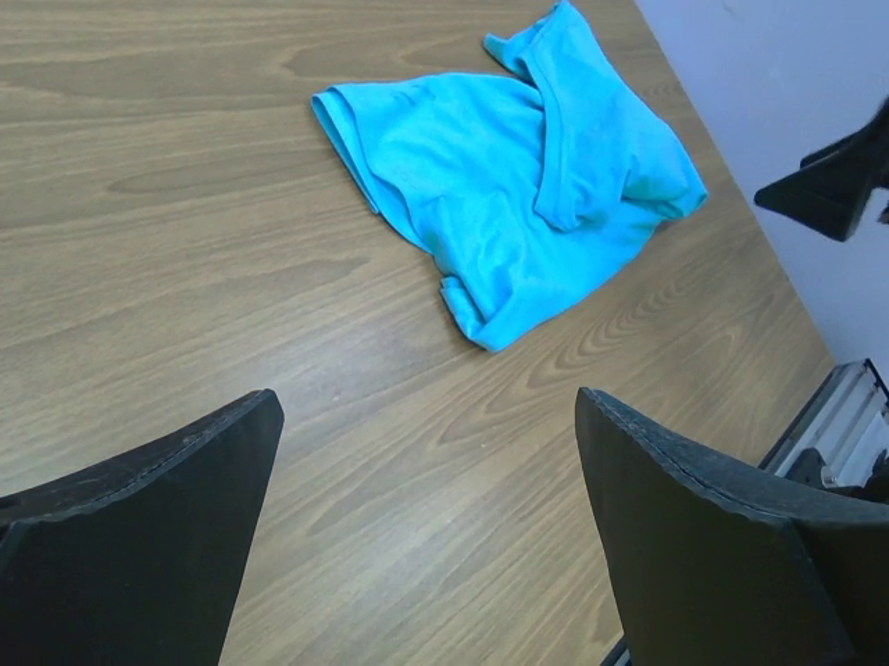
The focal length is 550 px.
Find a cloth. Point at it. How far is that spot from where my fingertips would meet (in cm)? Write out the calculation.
Where the fingertips would meet: at (427, 400), depth ≈ 14.9 cm
Cloth: at (535, 176), depth ≈ 46.9 cm
Ahead = object depth - fingertip depth = 46.9 - 14.9 = 32.0 cm
Right of the fingertips ≈ 8.1 cm
Down from the fingertips ≈ -15.8 cm
Distance = sqrt(ahead^2 + right^2 + down^2) = sqrt(32.0^2 + 8.1^2 + (-15.8)^2) = 36.6 cm
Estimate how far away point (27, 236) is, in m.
0.264
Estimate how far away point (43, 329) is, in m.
0.256
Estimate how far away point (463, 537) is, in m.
0.338
